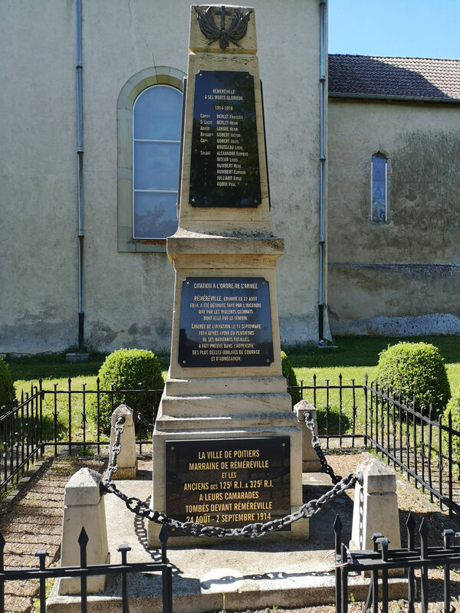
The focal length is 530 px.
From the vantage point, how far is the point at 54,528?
4539 millimetres

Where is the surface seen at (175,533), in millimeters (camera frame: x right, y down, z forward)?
(-397, 1670, 3912)

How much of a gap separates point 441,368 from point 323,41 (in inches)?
382

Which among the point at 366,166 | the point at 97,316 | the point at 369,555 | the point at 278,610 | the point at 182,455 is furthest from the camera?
the point at 366,166

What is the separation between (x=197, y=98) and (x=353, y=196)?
532 inches

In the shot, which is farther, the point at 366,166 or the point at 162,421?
the point at 366,166

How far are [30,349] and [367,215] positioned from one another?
36.0 ft

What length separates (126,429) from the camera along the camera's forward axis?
5473 mm

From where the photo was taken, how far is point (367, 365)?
36.7ft

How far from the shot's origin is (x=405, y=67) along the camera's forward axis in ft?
61.1

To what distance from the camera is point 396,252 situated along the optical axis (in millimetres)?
17328

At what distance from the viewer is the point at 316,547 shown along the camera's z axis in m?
3.88

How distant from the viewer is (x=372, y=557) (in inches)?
99.6

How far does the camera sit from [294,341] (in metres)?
13.5

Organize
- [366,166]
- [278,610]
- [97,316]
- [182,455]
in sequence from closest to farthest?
[278,610], [182,455], [97,316], [366,166]

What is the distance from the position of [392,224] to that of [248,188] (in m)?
14.0

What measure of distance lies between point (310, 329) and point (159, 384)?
6.91 meters

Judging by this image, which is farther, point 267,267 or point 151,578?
point 267,267

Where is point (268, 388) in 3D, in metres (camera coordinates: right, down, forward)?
(0.31, 0.65, 4.23)

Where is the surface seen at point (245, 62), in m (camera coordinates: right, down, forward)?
(0.13, -2.01, 4.39)

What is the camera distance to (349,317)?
17.0 m

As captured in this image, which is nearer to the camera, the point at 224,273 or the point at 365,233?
the point at 224,273

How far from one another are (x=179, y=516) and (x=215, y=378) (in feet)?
3.43
